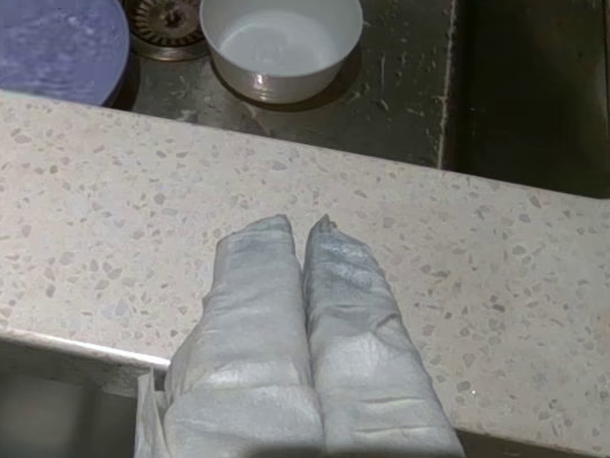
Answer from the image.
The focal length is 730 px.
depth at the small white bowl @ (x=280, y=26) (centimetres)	60.4
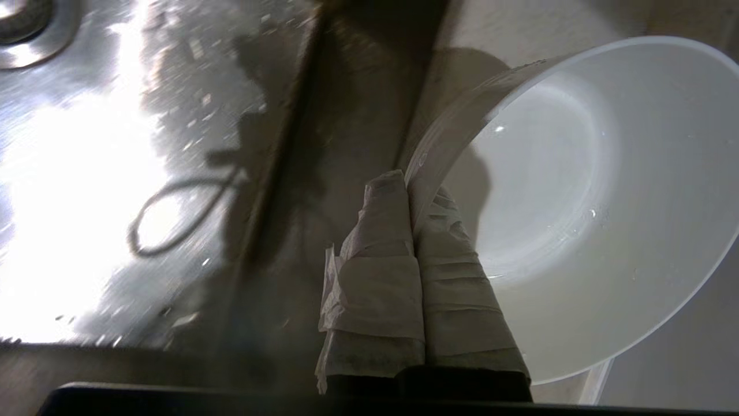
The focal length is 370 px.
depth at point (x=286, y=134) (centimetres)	38.4
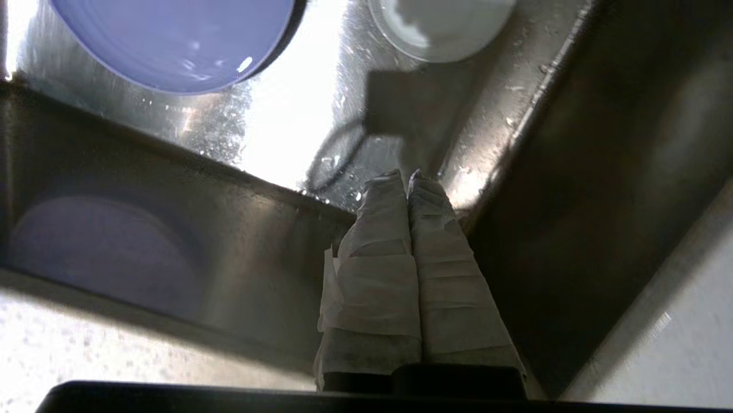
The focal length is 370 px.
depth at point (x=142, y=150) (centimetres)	33.0
